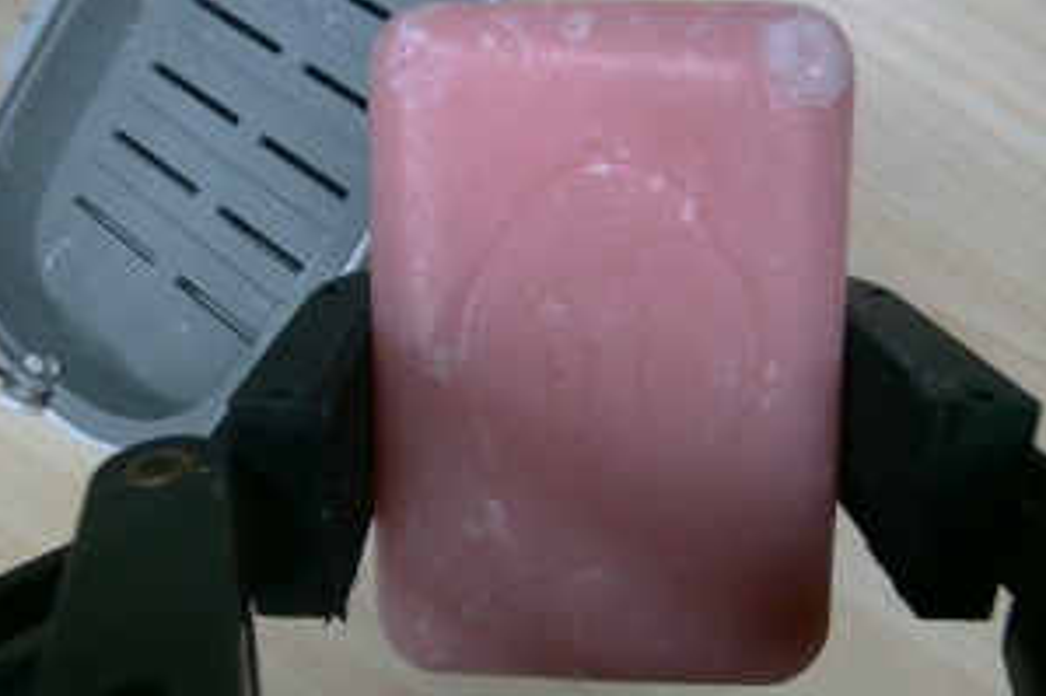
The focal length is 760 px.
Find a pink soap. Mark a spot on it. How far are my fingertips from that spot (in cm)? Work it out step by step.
Where the fingertips would meet: pixel (590, 320), depth: about 11.2 cm
Pink soap: pixel (610, 138), depth: about 7.5 cm
Ahead = object depth - fingertip depth = 7.5 - 11.2 = -3.7 cm
Right of the fingertips: about -0.1 cm
Down from the fingertips: about -2.0 cm
Straight-line distance = sqrt(ahead^2 + right^2 + down^2) = sqrt((-3.7)^2 + (-0.1)^2 + (-2.0)^2) = 4.2 cm
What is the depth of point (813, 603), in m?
0.081
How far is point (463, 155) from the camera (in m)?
0.076
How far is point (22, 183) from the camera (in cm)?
16.0
